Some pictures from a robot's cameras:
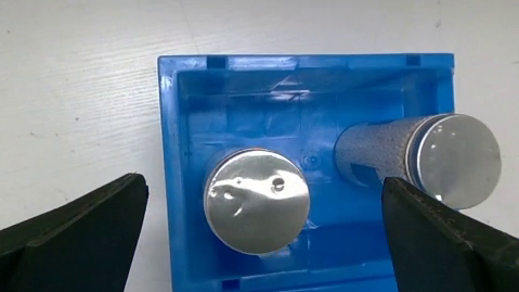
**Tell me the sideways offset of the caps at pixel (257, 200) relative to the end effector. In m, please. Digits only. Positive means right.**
-0.006

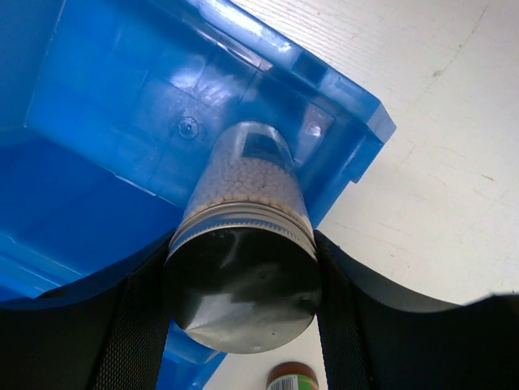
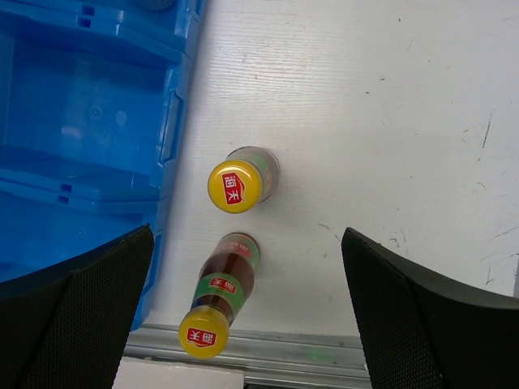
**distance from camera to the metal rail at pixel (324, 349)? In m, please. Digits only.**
0.415

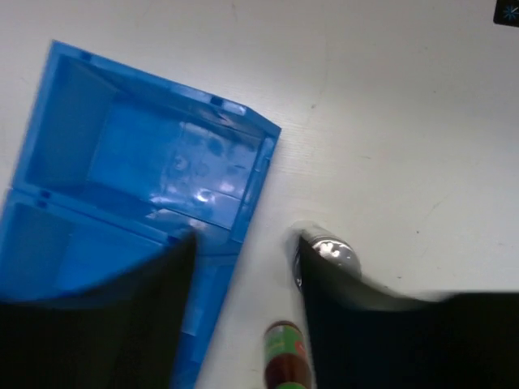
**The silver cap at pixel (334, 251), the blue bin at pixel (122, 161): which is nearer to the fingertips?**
silver cap

